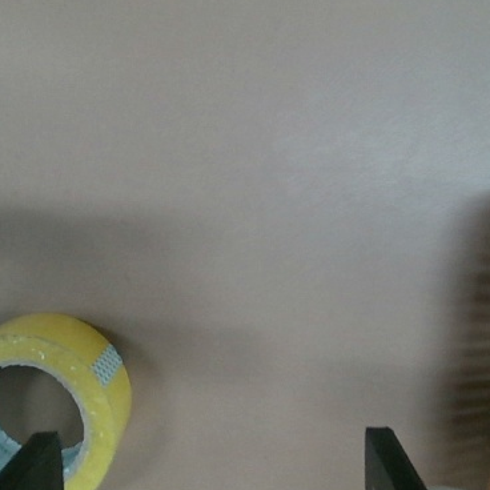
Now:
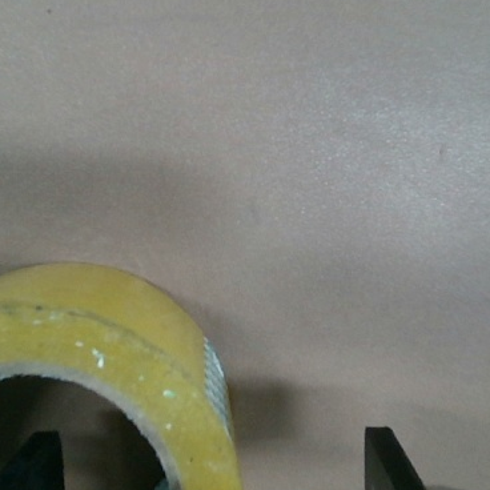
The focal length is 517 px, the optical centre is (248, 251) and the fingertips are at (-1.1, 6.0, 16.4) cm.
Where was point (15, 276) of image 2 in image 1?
[11, 320]
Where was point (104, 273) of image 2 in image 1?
[53, 316]
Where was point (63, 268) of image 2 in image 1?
[34, 315]
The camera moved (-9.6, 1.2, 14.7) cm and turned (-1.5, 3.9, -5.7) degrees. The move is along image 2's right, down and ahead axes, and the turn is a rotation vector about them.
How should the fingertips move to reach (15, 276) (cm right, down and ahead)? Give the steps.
Match in image 1: (11, 320)
Lens distortion: small
With the camera's turn undone = (11, 320) rotated by (1.5, -3.9, 5.7) degrees = (-38, 282)
Shift in x = -38 - 15 = -53 px
Pixels from centre = -38 - 248 = -286 px
Depth = (focal length * move right - pixels from centre * move ahead) / shift = (517 * (-9.6) - (-286) * 14.7) / (-53) = (-4963.2 - (-4204.2)) / (-53) = -759 / (-53) = 14.3 cm
Right of the camera = (x - centre x) * depth / focal length = (15 - 248) * 14.3 / 517 = -6.4 cm
Down from the camera = (y - centre y) * depth / focal length = (276 - 251) * 14.3 / 517 = 0.7 cm
From the fingertips = (right, down, depth) - fingertips = (-6.4, 0.7, 14.3) - (-1.1, 6.0, 16.4) = (-5.3, -5.3, -2.1) cm
Between the fingers? no
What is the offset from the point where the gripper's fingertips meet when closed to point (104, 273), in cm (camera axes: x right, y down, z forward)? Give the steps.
Match in image 1: (53, 316)
Lens distortion: small
With the camera's turn undone = (53, 316) rotated by (1.5, -3.9, 5.7) degrees = (7, 282)
Shift in x = 7 - 104 = -97 px
Pixels from centre = 7 - 248 = -241 px
Depth = (focal length * move right - pixels from centre * move ahead) / shift = (517 * (-9.6) - (-241) * 14.7) / (-97) = (-4963.2 - (-3542.7)) / (-97) = -1420.5 / (-97) = 14.6 cm
Right of the camera = (x - centre x) * depth / focal length = (104 - 248) * 14.6 / 517 = -4.1 cm
Down from the camera = (y - centre y) * depth / focal length = (273 - 251) * 14.6 / 517 = 0.6 cm
From the fingertips = (right, down, depth) - fingertips = (-4.1, 0.6, 14.6) - (-1.1, 6.0, 16.4) = (-3.0, -5.4, -1.8) cm
Between the fingers? no
